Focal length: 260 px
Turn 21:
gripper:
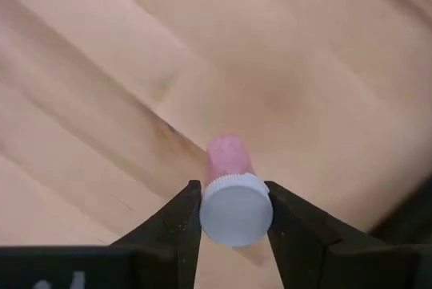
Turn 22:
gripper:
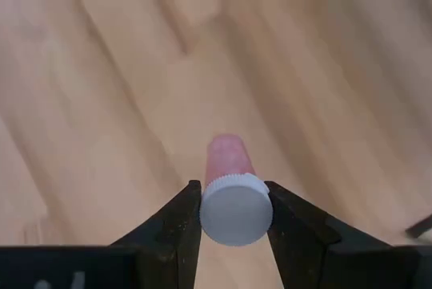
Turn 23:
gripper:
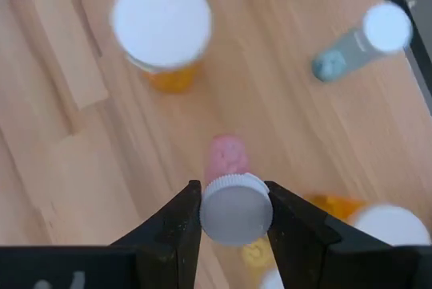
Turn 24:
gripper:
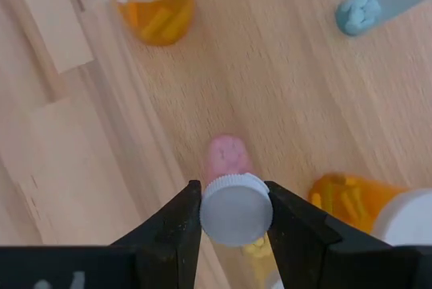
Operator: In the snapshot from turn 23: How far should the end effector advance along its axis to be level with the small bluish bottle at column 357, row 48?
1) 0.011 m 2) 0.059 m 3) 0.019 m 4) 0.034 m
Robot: 2
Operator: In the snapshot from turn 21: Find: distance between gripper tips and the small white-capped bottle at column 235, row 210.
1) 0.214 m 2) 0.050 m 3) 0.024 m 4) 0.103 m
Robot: 3
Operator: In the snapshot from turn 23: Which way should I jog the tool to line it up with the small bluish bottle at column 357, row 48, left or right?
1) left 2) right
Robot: 2
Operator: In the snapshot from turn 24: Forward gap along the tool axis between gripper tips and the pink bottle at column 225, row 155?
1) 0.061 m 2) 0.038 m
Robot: 2
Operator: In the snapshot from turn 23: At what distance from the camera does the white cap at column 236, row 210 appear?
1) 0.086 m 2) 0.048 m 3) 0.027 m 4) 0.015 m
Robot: 1
